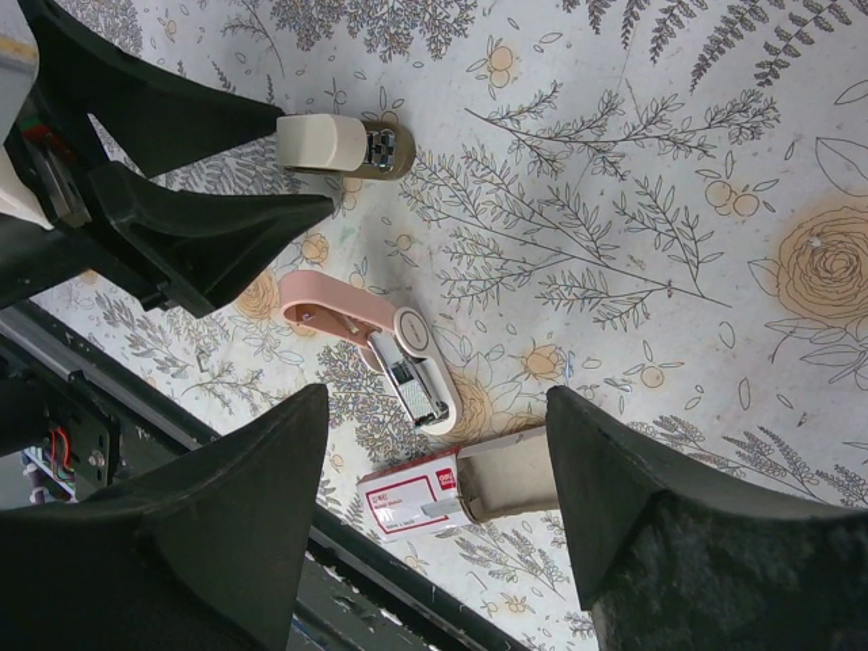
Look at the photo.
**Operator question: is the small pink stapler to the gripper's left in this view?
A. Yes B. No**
A

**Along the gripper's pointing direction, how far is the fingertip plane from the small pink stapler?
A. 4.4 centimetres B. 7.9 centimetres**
B

